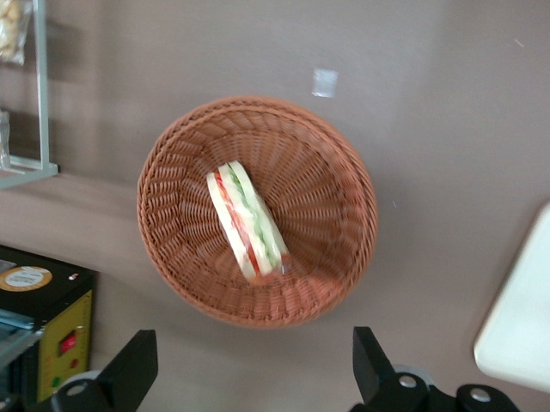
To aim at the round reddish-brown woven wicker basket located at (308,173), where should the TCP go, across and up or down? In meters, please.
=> right 0.052 metres, up 0.055 metres
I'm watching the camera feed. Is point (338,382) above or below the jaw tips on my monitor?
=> below
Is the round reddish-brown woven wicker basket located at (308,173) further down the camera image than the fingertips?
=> no
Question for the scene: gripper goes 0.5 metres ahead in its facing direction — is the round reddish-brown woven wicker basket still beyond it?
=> no
